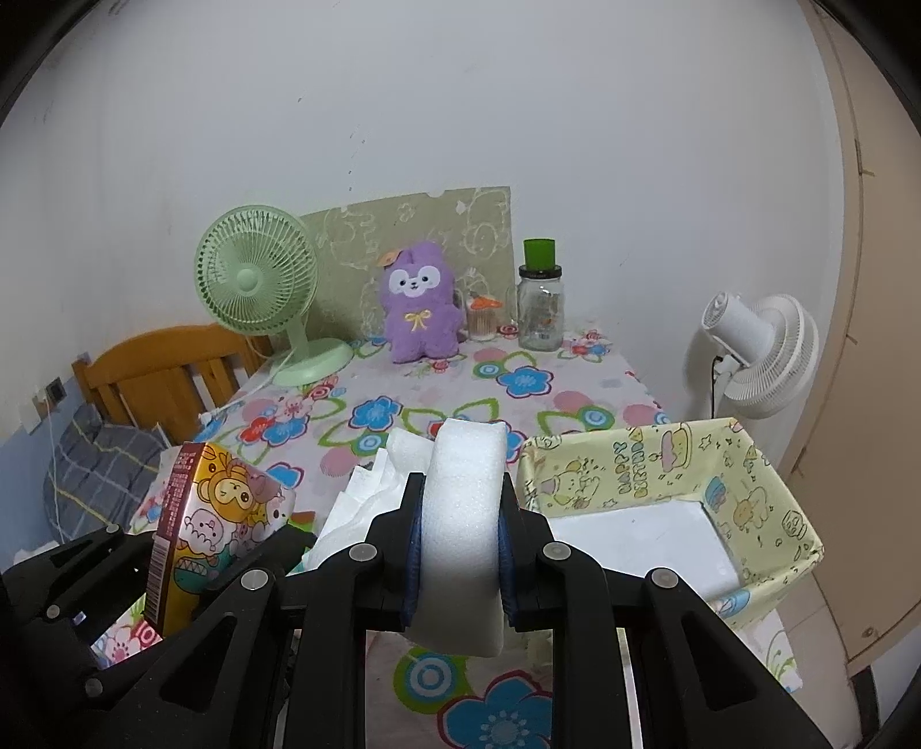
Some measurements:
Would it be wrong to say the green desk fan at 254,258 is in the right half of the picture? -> yes
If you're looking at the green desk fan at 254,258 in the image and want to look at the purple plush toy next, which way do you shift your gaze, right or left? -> right
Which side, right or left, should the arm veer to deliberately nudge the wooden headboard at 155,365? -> left
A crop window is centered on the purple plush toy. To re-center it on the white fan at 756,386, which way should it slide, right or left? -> right
